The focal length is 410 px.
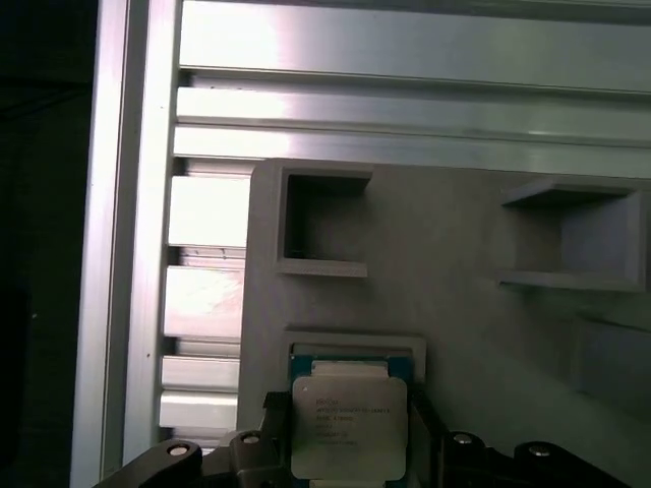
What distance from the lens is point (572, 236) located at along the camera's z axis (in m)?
0.165

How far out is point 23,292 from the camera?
101.2 cm

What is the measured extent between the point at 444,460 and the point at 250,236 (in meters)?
0.111

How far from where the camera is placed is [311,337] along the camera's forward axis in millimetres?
163

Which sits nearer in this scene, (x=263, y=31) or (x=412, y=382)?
(x=412, y=382)

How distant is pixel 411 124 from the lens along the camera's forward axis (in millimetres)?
182

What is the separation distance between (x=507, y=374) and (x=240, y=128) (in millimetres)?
159

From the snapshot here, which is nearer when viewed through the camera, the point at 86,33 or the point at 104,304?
the point at 104,304

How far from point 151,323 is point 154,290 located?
0.015 metres

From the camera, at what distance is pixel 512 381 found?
17.2 cm

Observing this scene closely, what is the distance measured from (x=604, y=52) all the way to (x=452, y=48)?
0.229ft

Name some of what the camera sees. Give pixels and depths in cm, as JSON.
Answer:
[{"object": "cpu", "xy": [348, 421], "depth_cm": 14.6}]

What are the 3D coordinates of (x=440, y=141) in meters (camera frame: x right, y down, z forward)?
(0.053, -0.048, 0.181)

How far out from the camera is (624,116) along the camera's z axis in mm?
182

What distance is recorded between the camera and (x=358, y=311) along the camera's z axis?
0.565 ft

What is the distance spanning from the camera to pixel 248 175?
0.182m

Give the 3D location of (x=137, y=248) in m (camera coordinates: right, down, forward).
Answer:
(-0.083, 0.000, 0.179)
